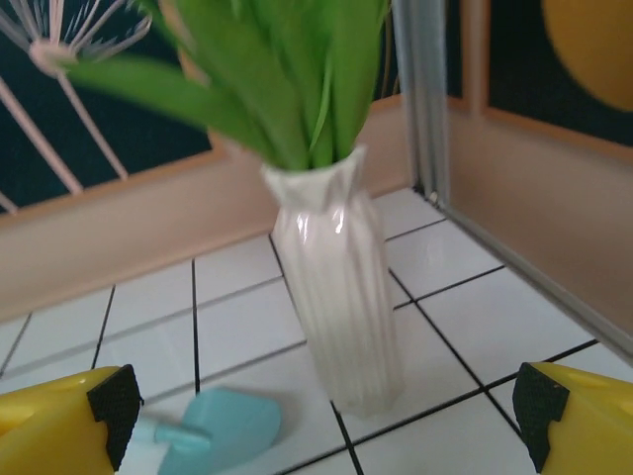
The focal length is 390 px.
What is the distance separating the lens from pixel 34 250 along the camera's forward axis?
466mm

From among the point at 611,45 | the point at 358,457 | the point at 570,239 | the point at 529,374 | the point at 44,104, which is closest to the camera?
the point at 529,374

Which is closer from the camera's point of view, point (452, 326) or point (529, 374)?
point (529, 374)

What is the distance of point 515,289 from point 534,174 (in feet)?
0.367

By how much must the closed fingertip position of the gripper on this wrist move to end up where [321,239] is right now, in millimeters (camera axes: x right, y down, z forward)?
(1, -35, 99)

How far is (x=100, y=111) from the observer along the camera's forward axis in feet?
1.374

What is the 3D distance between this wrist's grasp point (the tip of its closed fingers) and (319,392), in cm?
21.5

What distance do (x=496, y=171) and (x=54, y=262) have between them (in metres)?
0.529

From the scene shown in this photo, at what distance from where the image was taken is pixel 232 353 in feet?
1.128

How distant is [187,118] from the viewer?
0.163 meters

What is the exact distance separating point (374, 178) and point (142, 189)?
29.9 cm

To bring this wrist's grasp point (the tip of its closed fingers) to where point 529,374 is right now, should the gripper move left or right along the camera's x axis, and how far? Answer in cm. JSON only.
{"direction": "right", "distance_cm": 4.6}

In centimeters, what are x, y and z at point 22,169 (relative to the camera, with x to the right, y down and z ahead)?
(-32.3, -7.9, 42.5)

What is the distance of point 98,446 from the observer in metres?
0.078

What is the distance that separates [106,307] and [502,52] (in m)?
0.495

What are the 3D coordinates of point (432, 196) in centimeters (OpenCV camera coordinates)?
(16.3, -6.3, 54.5)

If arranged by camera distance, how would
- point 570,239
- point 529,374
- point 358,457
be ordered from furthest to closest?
point 570,239 → point 358,457 → point 529,374

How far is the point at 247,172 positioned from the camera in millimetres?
491

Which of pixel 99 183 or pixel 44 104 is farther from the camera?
pixel 99 183

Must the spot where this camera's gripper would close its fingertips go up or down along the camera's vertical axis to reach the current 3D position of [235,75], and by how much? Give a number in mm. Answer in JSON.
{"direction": "up", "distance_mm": 95}

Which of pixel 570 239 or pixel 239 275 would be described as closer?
pixel 570 239

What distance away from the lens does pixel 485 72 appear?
39.8 centimetres

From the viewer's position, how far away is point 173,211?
488 mm

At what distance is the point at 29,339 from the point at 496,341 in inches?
18.53

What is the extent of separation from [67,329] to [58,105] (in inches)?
9.42

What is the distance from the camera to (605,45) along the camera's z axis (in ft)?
0.899

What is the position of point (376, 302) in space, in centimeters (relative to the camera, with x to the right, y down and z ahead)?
(3.4, 3.4, 21.8)
